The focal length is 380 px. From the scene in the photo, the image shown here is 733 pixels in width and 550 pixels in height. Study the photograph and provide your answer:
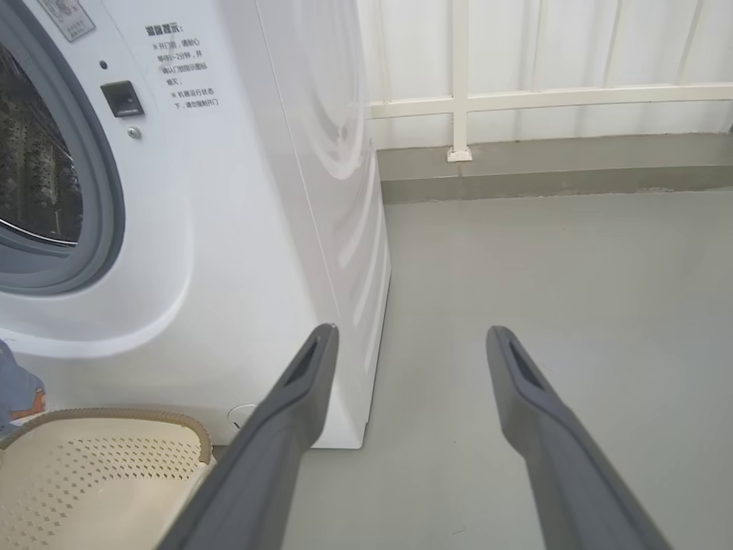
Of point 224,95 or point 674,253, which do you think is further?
point 674,253

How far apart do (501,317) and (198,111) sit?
55.7cm

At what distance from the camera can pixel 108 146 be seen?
0.282 meters

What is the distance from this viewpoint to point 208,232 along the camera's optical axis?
11.49 inches

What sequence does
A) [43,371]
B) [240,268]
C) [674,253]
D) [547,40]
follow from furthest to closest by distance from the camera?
1. [547,40]
2. [674,253]
3. [43,371]
4. [240,268]

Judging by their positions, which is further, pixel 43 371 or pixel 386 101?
pixel 386 101

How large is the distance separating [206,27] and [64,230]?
1.281 ft

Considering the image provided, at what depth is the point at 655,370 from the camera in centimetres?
49.6

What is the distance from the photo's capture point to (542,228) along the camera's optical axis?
842 millimetres

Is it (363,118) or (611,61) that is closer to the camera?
(363,118)

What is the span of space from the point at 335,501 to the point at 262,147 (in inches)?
16.05

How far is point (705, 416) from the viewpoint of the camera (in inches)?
16.90

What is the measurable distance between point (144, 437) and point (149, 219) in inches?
11.69

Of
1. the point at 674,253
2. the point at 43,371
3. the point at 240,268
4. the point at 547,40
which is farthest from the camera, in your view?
the point at 547,40

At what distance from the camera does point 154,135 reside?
0.268m

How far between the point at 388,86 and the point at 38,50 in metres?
0.790

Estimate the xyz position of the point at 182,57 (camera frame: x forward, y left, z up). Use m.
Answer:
(0.218, 0.106, 0.125)

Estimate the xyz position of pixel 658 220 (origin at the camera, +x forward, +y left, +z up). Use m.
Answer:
(0.789, -0.676, 0.127)

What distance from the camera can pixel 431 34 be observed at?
85.1cm

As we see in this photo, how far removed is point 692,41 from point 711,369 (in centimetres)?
77.5

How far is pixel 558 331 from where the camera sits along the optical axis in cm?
59.1

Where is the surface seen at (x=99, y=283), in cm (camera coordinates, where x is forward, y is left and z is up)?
(37.5, 25.6, -0.8)

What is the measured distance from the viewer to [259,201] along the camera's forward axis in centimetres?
26.9
